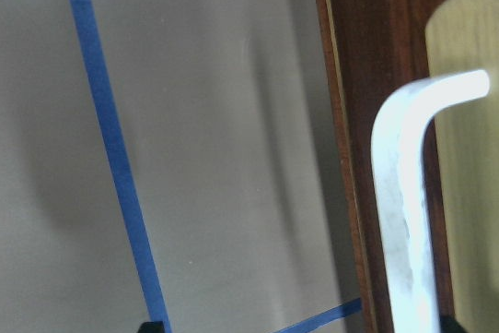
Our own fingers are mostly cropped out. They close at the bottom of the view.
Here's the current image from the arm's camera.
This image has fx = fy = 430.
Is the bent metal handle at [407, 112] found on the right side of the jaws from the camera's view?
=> yes
